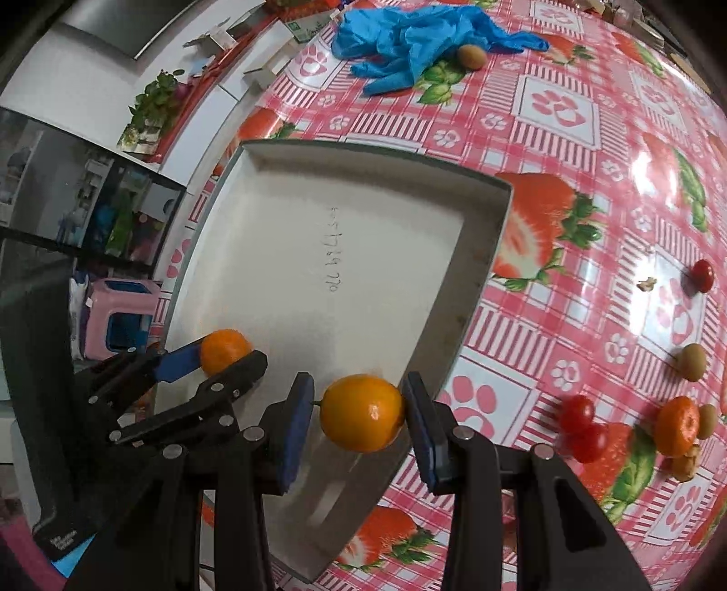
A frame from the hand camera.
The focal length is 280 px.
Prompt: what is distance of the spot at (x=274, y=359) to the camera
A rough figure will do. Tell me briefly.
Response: The spot at (x=274, y=359) appears at a camera distance of 19 centimeters.

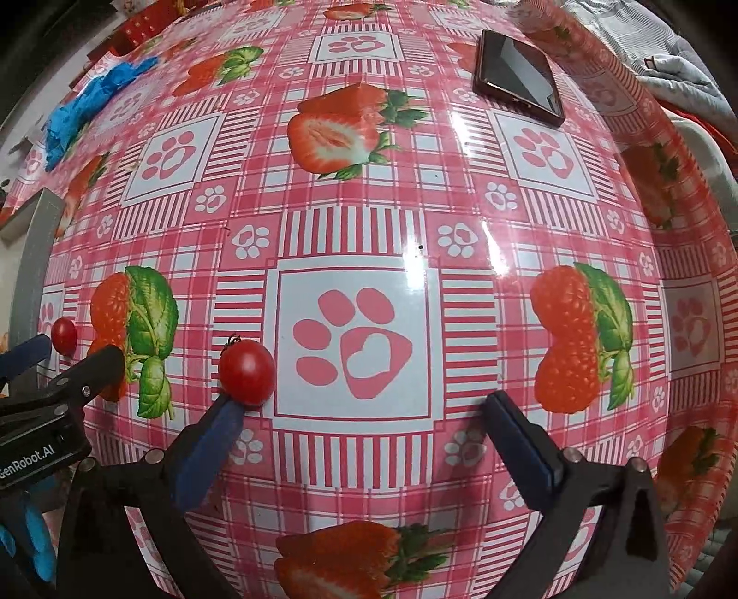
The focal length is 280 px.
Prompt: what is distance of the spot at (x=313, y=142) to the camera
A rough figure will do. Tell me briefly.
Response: The spot at (x=313, y=142) appears at a camera distance of 14 centimeters.

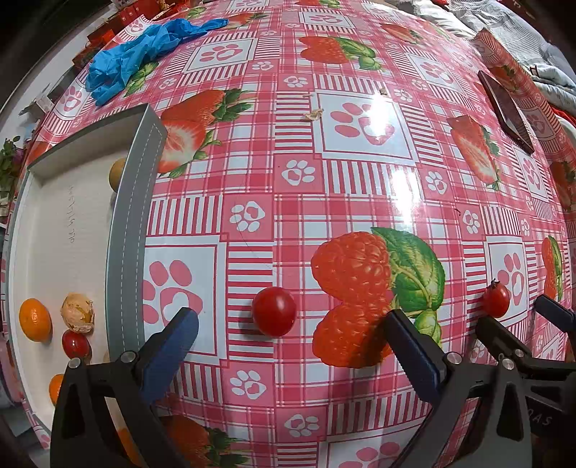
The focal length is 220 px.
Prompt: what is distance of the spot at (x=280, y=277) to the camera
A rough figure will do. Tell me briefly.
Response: The spot at (x=280, y=277) appears at a camera distance of 12 centimeters.

